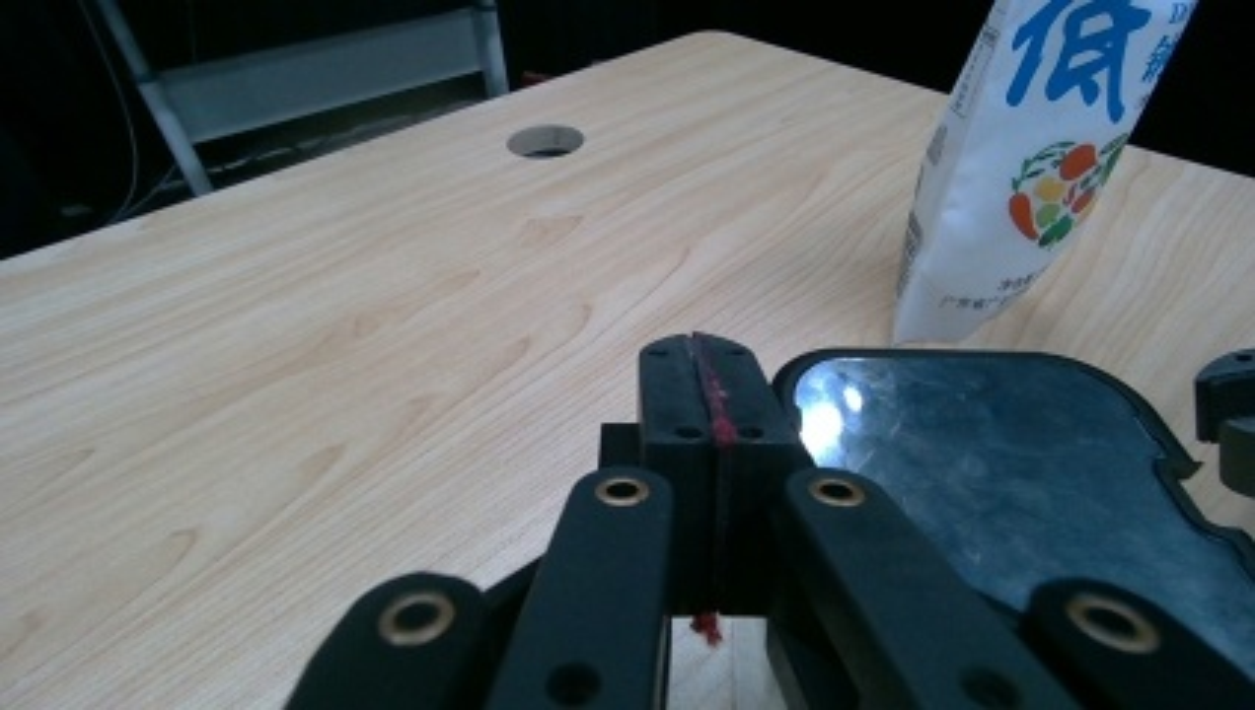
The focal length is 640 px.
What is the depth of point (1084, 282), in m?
0.292
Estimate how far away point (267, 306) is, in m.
0.294
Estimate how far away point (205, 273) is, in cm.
31.3
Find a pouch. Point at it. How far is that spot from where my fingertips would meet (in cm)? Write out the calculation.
Where the fingertips would meet: pixel (683, 398), depth ≈ 11.4 cm
Pouch: pixel (1037, 164), depth ≈ 21.6 cm
Ahead = object depth − fingertip depth = 21.6 − 11.4 = 10.2 cm
Right of the fingertips ≈ 12.9 cm
Down from the fingertips ≈ -7.3 cm
Distance = √(ahead² + right² + down²) = √(10.2² + 12.9² + (-7.3)²) = 18.0 cm
